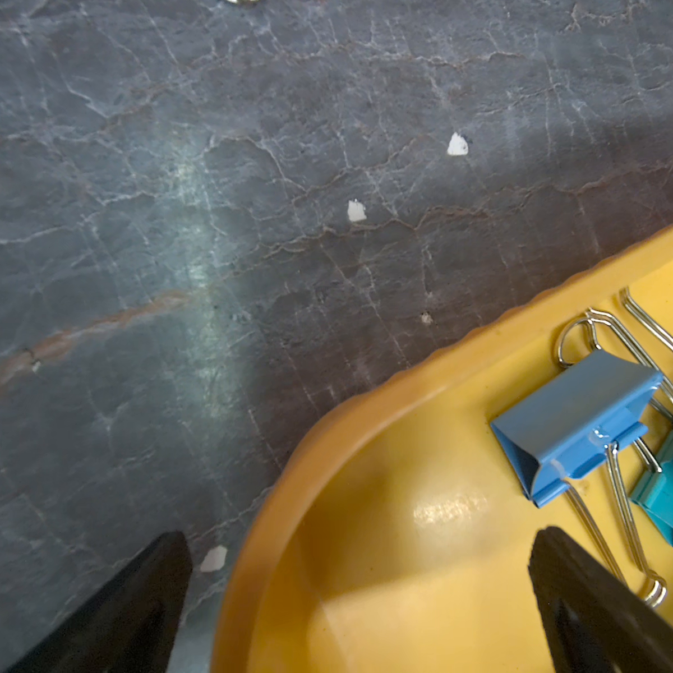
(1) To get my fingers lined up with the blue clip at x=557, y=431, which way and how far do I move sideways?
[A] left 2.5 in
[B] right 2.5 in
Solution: B
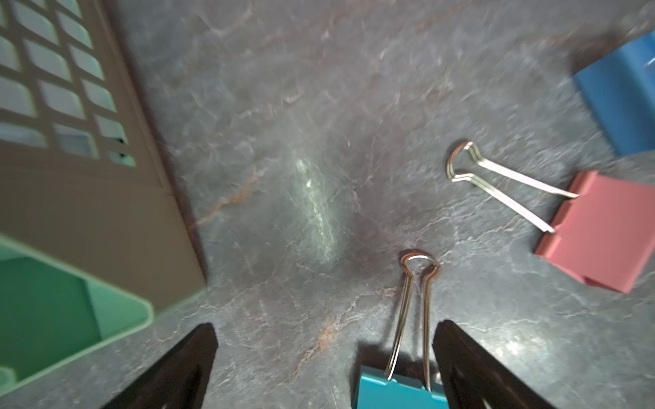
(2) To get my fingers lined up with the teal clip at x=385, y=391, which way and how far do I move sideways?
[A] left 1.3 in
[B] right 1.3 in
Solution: B
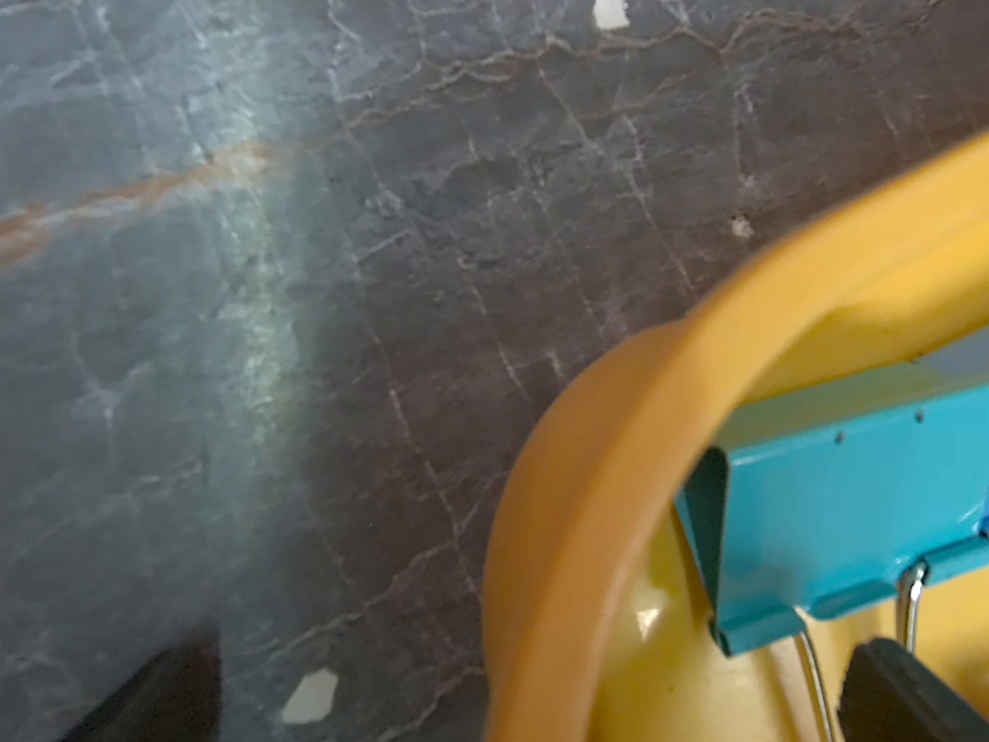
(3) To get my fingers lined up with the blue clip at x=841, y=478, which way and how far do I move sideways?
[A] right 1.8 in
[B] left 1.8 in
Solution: A
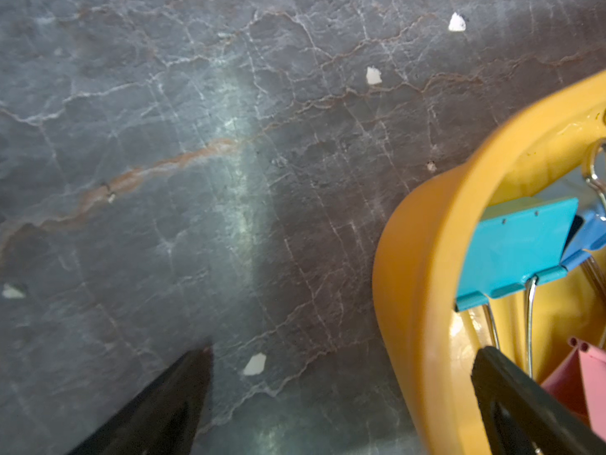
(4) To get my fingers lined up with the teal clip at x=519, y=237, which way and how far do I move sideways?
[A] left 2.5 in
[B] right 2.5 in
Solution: B
